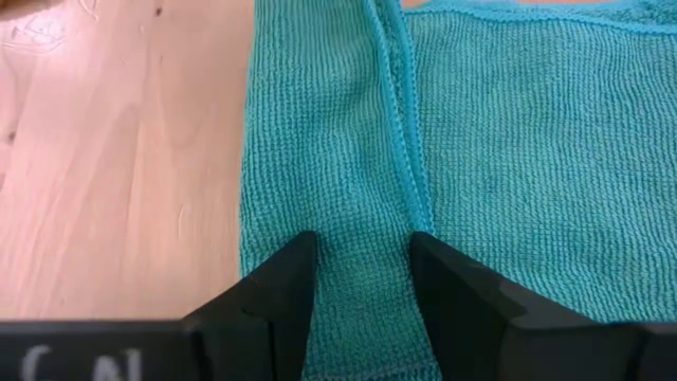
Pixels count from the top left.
Input: I need to center on the teal towel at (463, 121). Shift left or right? Reply in plain English.
Output: Right.
Input: How far is the teal towel from the tool's pointing line, up or down, in the wrist camera image? Roughly is fine. Reply in plain English.
Output: 4 cm up relative to the gripper axis.
